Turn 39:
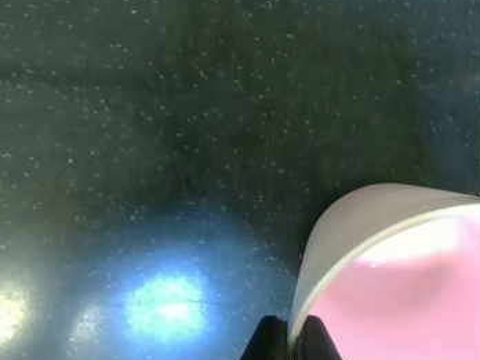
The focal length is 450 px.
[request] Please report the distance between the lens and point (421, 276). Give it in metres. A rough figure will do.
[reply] About 0.16 m.
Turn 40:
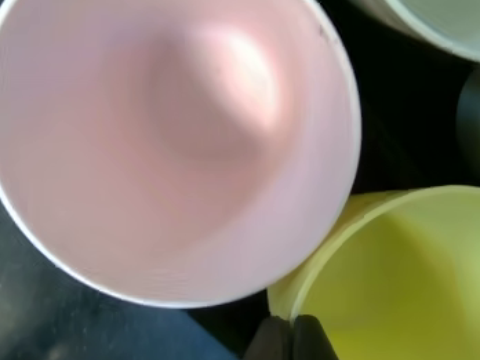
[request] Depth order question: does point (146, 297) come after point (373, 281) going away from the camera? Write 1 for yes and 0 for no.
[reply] 0
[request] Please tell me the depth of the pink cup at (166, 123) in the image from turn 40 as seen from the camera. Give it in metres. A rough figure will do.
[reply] About 0.15 m.
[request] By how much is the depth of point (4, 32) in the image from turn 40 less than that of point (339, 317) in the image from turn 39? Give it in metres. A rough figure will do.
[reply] 0.07 m.
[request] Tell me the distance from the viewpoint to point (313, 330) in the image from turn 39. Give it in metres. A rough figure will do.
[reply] About 0.09 m.
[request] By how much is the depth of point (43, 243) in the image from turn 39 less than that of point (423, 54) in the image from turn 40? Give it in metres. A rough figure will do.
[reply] 0.02 m.
